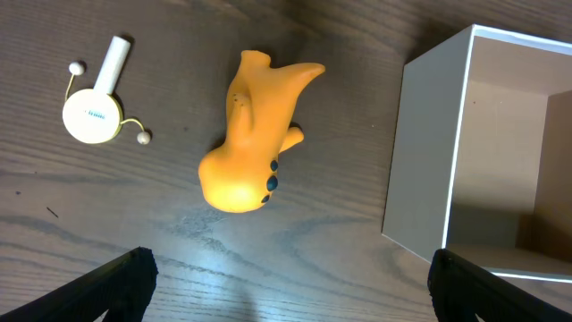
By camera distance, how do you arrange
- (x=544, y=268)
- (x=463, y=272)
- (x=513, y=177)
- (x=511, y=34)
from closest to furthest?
(x=463, y=272), (x=511, y=34), (x=544, y=268), (x=513, y=177)

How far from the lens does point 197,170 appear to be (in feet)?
0.951

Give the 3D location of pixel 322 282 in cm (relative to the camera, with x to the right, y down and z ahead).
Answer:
(3.6, 12.9, 30.9)

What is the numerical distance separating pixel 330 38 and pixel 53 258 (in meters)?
0.351

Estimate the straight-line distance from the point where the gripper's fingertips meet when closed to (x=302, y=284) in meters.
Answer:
0.233

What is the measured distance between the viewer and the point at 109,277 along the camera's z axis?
0.075 m

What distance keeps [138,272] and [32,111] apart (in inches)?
10.88

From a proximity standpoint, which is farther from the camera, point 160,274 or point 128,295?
point 160,274

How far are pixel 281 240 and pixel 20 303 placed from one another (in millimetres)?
253

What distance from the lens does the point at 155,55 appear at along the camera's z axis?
0.927 feet

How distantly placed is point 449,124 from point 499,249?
0.192 metres

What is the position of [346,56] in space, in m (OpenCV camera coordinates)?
(0.062, -0.111, 0.308)

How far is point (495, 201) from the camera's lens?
33.2 cm

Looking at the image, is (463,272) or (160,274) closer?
(463,272)

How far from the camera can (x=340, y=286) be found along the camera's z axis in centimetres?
31.2

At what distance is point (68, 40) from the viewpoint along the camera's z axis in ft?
0.892

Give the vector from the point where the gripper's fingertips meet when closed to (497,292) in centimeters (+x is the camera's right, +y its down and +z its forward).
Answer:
(4.8, -0.4, -3.0)

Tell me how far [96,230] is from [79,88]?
0.448 ft

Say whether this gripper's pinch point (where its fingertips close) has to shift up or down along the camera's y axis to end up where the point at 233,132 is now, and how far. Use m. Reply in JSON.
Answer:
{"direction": "up", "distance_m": 0.056}

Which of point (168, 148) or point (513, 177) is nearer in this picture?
point (168, 148)

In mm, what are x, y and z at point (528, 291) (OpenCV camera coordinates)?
(286, 154, 341)

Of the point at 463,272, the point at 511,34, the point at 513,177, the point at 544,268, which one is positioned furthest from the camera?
the point at 513,177

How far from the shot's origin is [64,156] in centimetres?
27.3

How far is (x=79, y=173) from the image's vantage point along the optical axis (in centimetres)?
27.5

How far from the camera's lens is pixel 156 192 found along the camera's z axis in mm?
285

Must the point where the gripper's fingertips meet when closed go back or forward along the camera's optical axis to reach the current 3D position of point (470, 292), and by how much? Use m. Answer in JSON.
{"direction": "back", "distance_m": 0.022}

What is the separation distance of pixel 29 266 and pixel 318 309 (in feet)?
0.939
